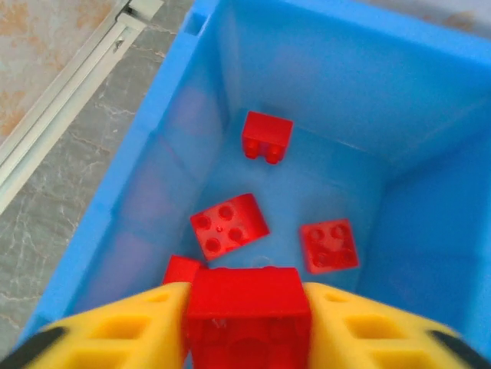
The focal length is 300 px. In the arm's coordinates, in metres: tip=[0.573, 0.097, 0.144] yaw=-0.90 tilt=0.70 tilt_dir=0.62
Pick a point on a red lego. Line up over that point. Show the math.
Red lego: pixel (249, 296)
Going straight down, the gripper lands at: (245, 297)
Gap right in the image ≈ 0.000 m
Gap up in the image ≈ 0.002 m
Image right, in the arm's axes = (cos(yaw), sin(yaw)) = (cos(-0.90), sin(-0.90)) = (0.622, -0.783)
Image up, in the arm's axes = (-sin(yaw), cos(yaw)) = (0.783, 0.622)
Move = gap right × image right + gap up × image up = 0.000 × (0.622, -0.783) + 0.002 × (0.783, 0.622) = (0.002, 0.001) m
Target = tip + move = (0.573, 0.097) + (0.002, 0.001) = (0.575, 0.098) m
Distance to move = √(0.002² + 0.001²) = 0.002 m
Lined up to begin with (within 0.02 m)? 0.002 < 0.02, so yes
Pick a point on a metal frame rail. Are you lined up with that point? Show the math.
Metal frame rail: pixel (69, 100)
Going straight down, the gripper lands at: (245, 297)
Gap right in the image ≈ -0.147 m
Gap up in the image ≈ 0.147 m
Image right, in the arm's axes = (cos(yaw), sin(yaw)) = (cos(-0.90), sin(-0.90)) = (0.622, -0.783)
Image up, in the arm's axes = (-sin(yaw), cos(yaw)) = (0.783, 0.622)
Move = gap right × image right + gap up × image up = -0.147 × (0.622, -0.783) + 0.147 × (0.783, 0.622) = (0.024, 0.207) m
Target = tip + move = (0.573, 0.097) + (0.024, 0.207) = (0.597, 0.304) m
Distance to move = √(0.024² + 0.207²) = 0.208 m
Lined up (within 0.02 m)? 0.208 ≥ 0.02, so no
